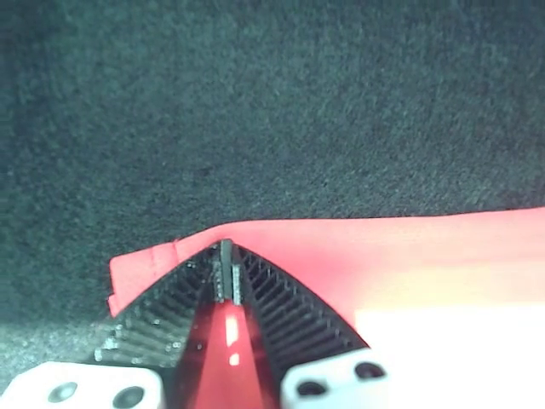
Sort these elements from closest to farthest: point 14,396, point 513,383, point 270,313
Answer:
1. point 14,396
2. point 270,313
3. point 513,383

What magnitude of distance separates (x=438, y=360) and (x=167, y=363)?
100 millimetres

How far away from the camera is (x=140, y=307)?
0.095 metres

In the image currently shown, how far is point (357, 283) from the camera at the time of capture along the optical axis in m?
0.140

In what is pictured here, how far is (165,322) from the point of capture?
0.092 m

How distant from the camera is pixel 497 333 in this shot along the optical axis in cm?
13.6

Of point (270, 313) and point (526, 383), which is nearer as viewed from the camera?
point (270, 313)

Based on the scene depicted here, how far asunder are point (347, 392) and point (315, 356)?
12 mm

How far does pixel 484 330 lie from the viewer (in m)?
0.136

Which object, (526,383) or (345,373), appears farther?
(526,383)

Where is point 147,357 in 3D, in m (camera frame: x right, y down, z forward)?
(-0.025, 0.034, 0.083)

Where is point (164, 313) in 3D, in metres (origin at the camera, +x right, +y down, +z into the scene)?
(-0.024, 0.028, 0.094)

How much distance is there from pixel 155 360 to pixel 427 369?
0.099m

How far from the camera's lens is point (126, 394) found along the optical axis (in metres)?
0.071

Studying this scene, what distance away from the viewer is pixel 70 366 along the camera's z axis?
75mm

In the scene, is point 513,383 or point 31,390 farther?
point 513,383

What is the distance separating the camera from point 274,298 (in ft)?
0.334

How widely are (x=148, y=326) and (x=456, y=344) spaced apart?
0.351 ft

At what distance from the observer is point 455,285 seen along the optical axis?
0.457 ft

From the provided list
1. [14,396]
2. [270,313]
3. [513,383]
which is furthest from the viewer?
[513,383]

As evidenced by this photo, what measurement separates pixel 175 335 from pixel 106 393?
0.021 m

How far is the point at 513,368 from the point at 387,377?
90mm

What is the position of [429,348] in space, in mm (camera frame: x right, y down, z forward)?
(58, 52, 136)
